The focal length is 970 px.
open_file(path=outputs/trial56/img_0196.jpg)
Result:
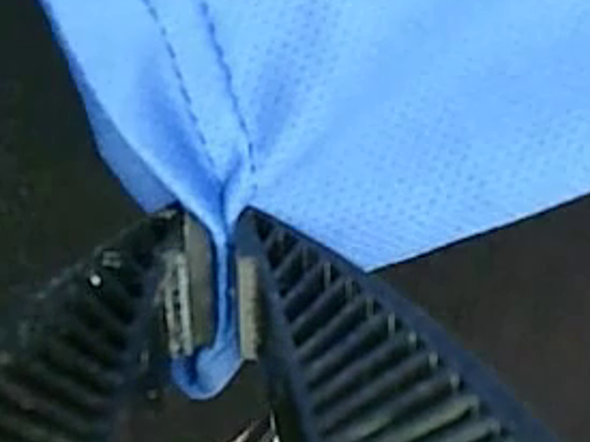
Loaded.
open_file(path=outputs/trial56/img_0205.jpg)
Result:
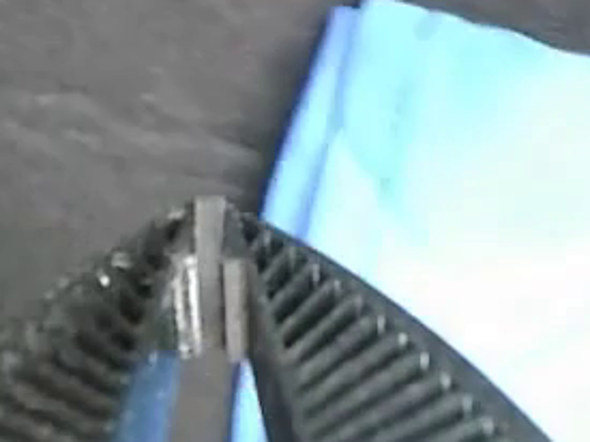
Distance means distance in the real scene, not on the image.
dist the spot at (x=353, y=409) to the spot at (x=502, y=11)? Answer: 3.1 inches
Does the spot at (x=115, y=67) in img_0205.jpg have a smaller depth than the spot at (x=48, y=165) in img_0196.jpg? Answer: yes
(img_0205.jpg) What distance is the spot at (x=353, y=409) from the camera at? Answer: 3.8 inches
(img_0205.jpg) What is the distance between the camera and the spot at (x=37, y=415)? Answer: 3.6 inches
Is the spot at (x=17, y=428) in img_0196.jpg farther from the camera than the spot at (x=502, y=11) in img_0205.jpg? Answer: no
